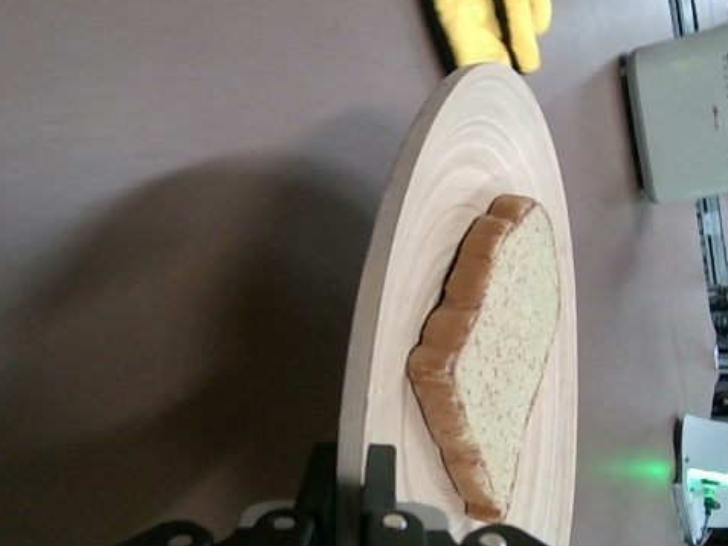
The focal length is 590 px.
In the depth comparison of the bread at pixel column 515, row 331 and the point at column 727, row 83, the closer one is the bread at pixel column 515, row 331.
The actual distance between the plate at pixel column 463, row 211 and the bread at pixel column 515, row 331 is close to 6.4 cm.
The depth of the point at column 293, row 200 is 28.6 cm.
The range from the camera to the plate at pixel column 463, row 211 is 24.6 cm.
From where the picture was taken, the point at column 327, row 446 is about 16.2 cm away.
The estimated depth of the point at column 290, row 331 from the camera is 27.5 cm.
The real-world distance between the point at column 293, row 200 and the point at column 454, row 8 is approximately 21.1 cm.
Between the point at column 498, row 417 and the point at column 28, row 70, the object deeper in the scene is the point at column 498, row 417.
